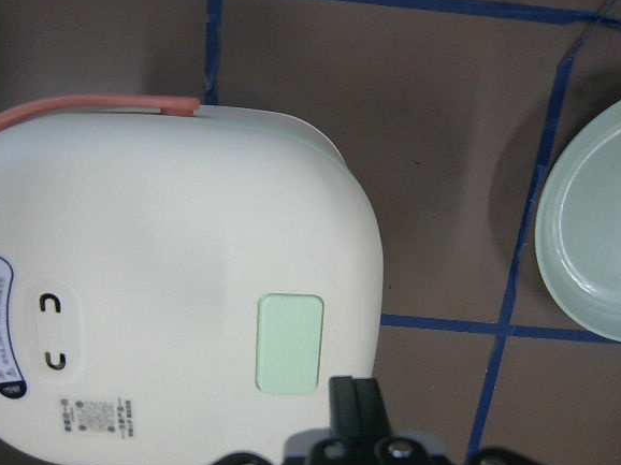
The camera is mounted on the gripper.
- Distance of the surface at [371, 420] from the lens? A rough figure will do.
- roughly 0.13 m
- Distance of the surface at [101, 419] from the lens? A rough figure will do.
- roughly 0.21 m
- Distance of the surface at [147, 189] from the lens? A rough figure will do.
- roughly 0.19 m
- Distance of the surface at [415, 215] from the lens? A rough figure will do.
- roughly 0.38 m
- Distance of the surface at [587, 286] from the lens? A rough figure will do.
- roughly 0.38 m
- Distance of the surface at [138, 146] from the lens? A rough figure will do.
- roughly 0.19 m
